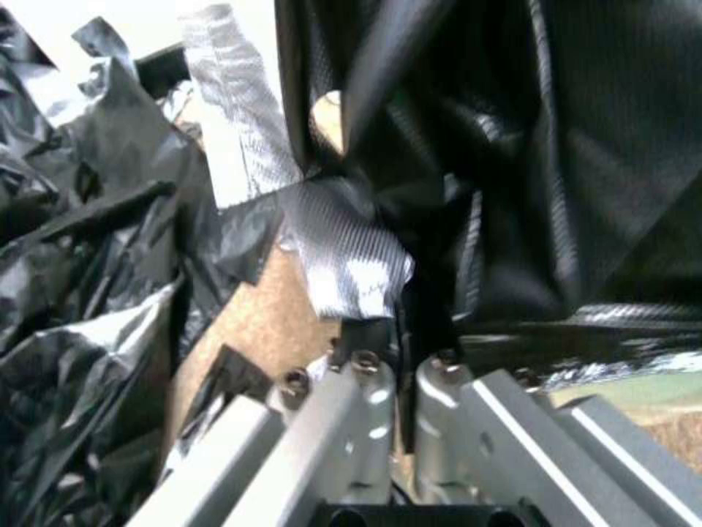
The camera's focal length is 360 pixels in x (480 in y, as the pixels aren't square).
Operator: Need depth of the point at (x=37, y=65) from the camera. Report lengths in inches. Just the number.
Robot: 18.8
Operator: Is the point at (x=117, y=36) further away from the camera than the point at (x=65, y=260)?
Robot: Yes.
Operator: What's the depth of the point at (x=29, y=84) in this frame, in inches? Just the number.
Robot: 18.0
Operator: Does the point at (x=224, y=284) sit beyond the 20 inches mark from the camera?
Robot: No.
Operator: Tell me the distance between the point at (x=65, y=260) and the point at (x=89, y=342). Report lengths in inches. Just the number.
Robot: 3.6
